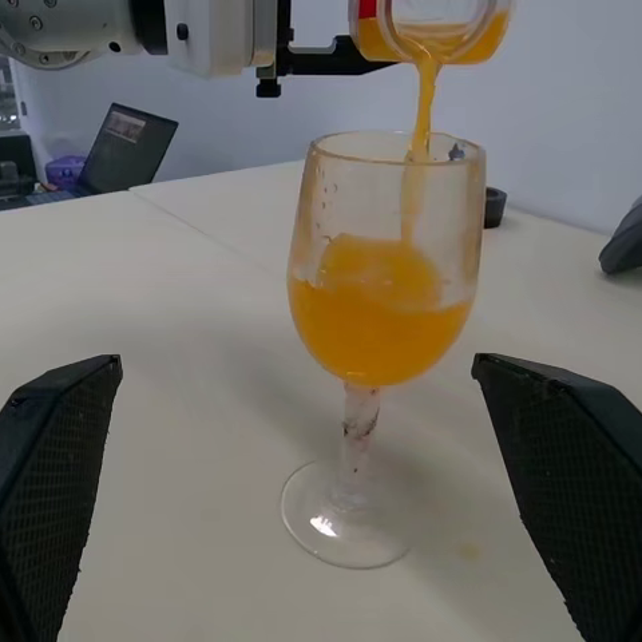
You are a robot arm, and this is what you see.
- Let me know whether the drink at [375, 321] exceeds 42 millimetres in width.
- yep
- Range to the bottle at [389, 36] (mm)? Tell me briefly.
- It's roughly 173 millimetres from the lens.
- The drink at [375, 321] — depth (mm)? Tell me briefly.
- Its depth is about 177 millimetres.
- Find the real distance, not the image one, between the bottle at [389, 36] and the drink at [375, 321]. Report lengths in mm. Tell me briefly.
- Somewhere around 95 millimetres.
